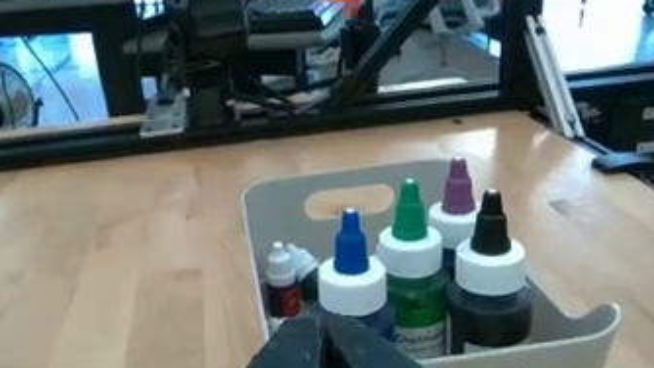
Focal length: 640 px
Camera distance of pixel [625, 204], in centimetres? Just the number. 53.5
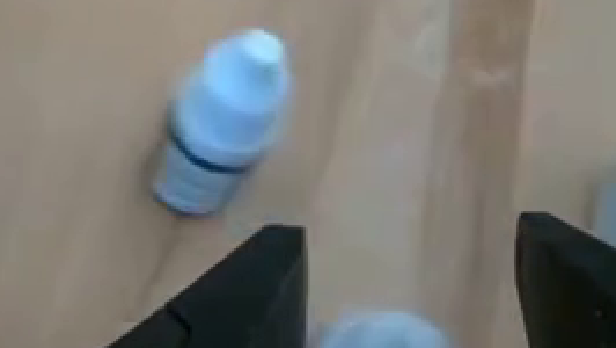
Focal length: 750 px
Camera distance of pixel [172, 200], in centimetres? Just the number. 14.5
